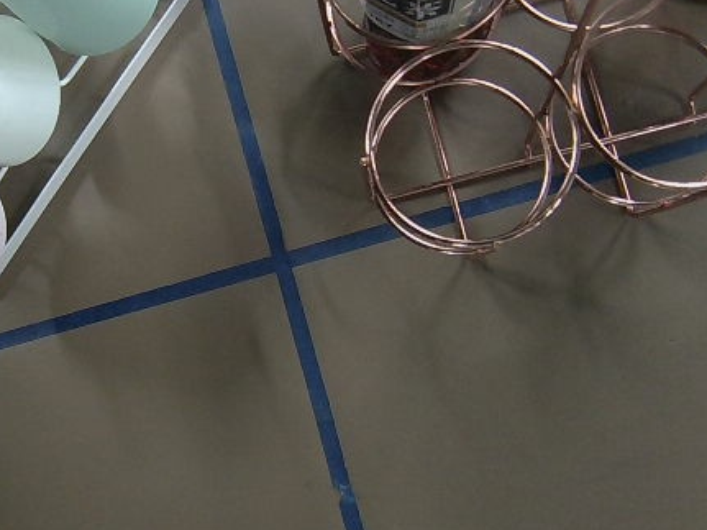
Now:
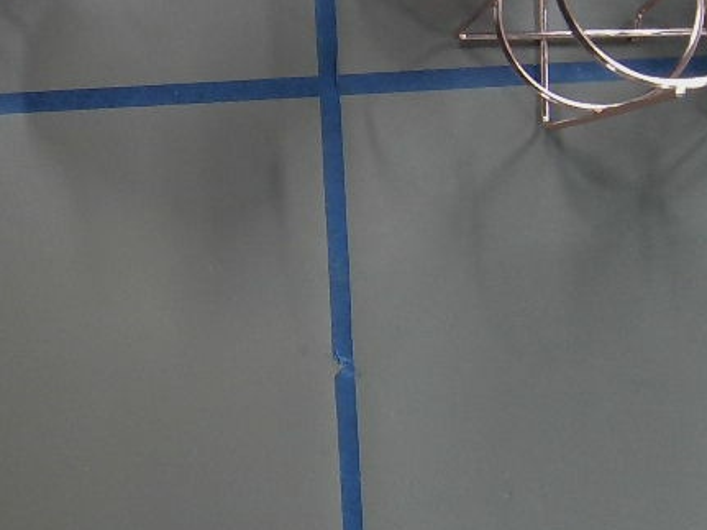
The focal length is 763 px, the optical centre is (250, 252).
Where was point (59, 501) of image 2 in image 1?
out of view
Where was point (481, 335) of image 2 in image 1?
[457, 446]
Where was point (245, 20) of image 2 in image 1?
[205, 226]
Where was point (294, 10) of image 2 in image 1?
[241, 209]
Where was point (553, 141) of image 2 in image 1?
[480, 266]
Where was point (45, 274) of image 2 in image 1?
[93, 457]
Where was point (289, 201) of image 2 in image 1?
[269, 361]
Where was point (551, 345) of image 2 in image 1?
[524, 444]
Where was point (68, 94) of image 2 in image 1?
[85, 312]
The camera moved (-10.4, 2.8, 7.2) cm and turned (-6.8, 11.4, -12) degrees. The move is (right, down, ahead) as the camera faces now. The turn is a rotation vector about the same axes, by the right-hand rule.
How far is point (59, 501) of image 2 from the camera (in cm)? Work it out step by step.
Same point in image 1: out of view, so can't triangulate
Depth by eye ~ 37.3 cm
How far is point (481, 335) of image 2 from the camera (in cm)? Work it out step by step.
Same point in image 1: (457, 446)
Lens distortion: small
Corrected for the turn = (457, 446) rotated by (6.8, -11.4, 12) degrees = (265, 369)
Shift in x = 265 - 481 = -216 px
Pixels from centre = 265 - 250 = 15 px
Depth = (focal length * move right - pixels from centre * move ahead) / shift = (763 * (-10.4) - 15 * 7.2) / (-216) = (-7935.2 - 108) / (-216) = -8043.2 / (-216) = 37.2 cm
